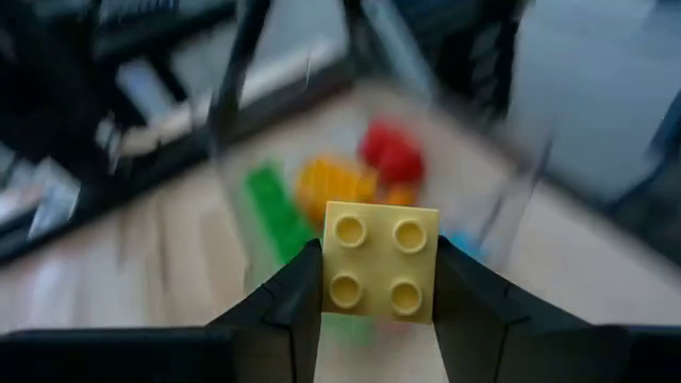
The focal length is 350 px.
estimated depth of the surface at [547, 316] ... 6.1 centimeters
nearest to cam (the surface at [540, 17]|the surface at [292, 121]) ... the surface at [292, 121]
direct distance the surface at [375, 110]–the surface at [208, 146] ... 20.5 centimeters
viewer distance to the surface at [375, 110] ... 40.4 centimeters
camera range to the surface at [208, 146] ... 41.6 centimeters
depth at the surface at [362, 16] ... 39.1 centimeters
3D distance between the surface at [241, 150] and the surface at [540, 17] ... 215.7 centimeters
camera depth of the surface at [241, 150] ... 41.9 centimeters
